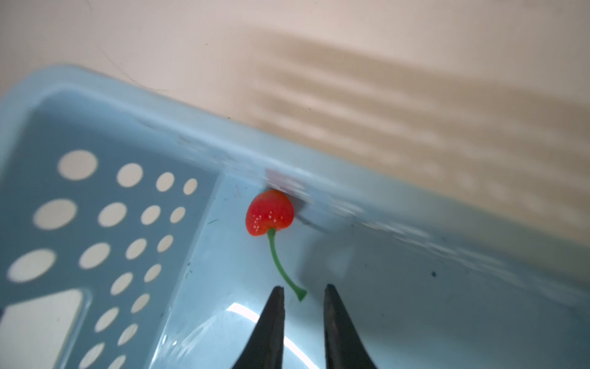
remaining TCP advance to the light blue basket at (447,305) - 6mm
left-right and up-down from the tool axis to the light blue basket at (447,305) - 76mm right and 11mm down
